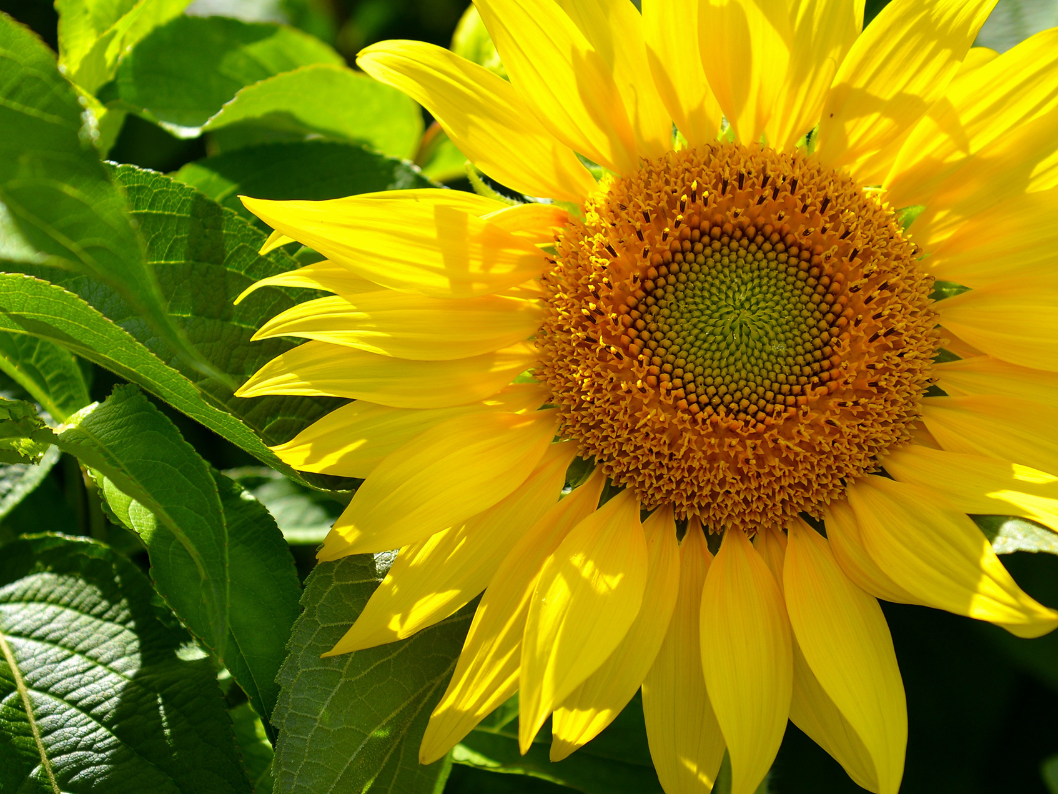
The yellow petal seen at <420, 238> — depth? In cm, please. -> 28.9 cm
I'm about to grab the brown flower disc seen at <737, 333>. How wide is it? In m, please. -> 0.060 m
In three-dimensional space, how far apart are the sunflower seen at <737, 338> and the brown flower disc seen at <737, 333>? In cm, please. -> 0.1 cm
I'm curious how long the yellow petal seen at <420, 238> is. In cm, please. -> 4.6 cm
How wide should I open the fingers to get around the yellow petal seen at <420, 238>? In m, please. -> 0.016 m
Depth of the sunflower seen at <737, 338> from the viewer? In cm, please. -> 30.6 cm
